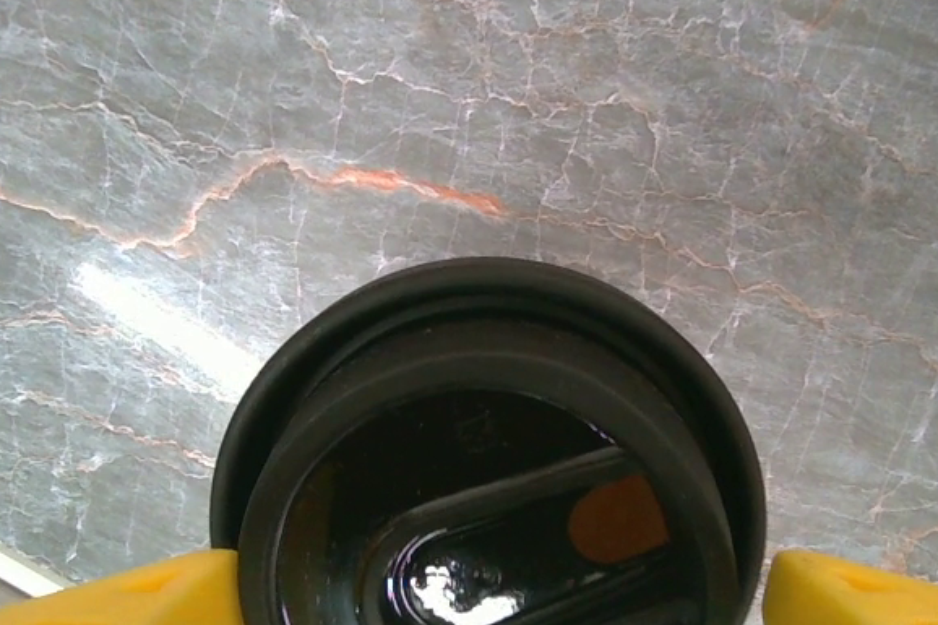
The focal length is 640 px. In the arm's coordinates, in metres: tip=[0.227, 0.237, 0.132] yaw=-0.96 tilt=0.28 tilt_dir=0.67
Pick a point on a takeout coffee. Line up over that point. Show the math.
Takeout coffee: at (490, 510)
Where the gripper would land: (507, 579)
Offset right in the image: about -0.003 m
Offset up in the image: about 0.012 m
Image right, in the arm's axes = (cos(yaw), sin(yaw)) = (cos(-0.96), sin(-0.96)) = (0.574, -0.819)
Image up, in the arm's axes = (-sin(yaw), cos(yaw)) = (0.819, 0.574)
Move = offset right * image right + offset up * image up = -0.003 * (0.574, -0.819) + 0.012 * (0.819, 0.574) = (0.008, 0.009) m
Target = tip + move = (0.227, 0.237) + (0.008, 0.009) = (0.235, 0.246) m
Distance to move = sqrt(0.008^2 + 0.009^2) = 0.012 m
Lined up to begin with (within 0.02 m)? 0.012 < 0.02, so yes
